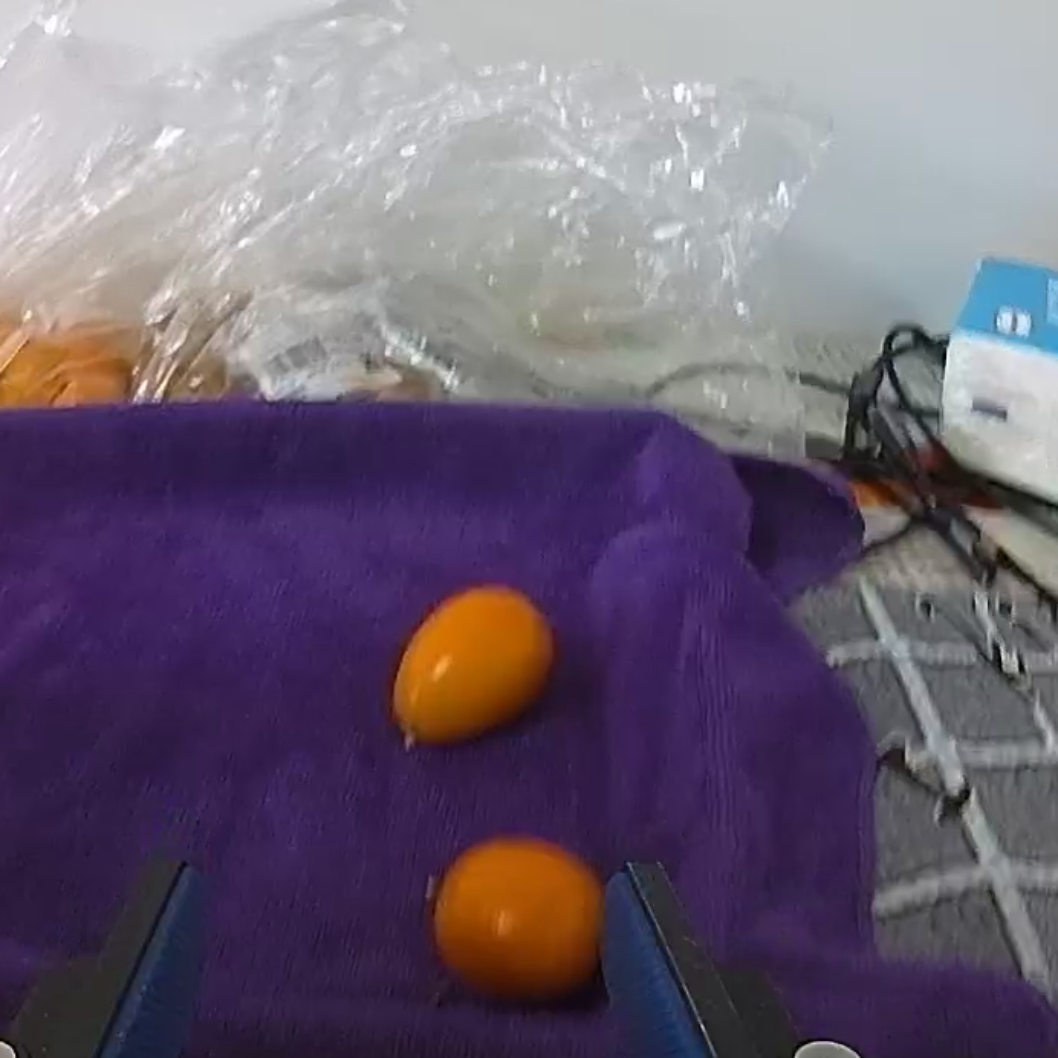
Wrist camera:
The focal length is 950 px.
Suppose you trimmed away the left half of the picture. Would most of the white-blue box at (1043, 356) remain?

yes

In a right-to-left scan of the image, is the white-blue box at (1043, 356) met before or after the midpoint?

before

